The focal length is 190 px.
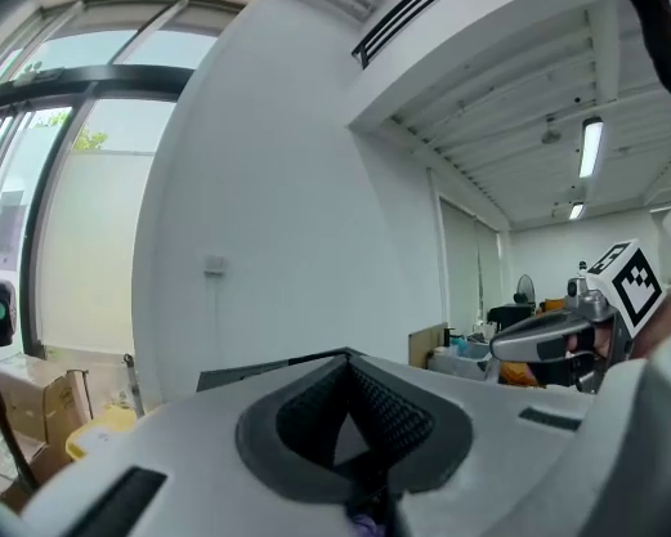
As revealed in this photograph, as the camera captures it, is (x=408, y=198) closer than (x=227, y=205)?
No

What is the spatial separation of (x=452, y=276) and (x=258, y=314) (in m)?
2.365

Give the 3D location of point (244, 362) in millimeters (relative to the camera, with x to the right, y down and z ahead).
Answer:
(-438, 451, 837)

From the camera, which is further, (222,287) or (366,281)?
(366,281)

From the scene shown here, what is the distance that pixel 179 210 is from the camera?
73.4 centimetres

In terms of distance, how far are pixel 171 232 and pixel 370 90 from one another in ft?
4.990

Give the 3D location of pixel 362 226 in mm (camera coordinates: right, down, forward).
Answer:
(184, -290, 1292)

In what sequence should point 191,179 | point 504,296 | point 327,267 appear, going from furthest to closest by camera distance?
1. point 504,296
2. point 327,267
3. point 191,179

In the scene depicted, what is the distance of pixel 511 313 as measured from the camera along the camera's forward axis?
1812mm

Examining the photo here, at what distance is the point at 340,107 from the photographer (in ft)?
4.181

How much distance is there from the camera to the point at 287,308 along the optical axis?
98.2 centimetres

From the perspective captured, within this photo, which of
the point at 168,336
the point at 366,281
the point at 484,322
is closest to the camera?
the point at 168,336

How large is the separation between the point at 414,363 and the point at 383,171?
5.296 feet

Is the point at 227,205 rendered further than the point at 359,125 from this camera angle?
No

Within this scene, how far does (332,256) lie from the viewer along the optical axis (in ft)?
3.769

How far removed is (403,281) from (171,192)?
1571mm

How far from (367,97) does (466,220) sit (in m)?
2.590

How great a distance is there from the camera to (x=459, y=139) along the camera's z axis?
1.602 metres

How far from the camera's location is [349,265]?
120.8cm

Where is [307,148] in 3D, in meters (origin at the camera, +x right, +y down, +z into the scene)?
(-0.184, -0.756, 1.100)

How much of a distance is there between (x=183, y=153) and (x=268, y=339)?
40.08 inches

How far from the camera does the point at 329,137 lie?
119.6 cm

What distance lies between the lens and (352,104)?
1255mm
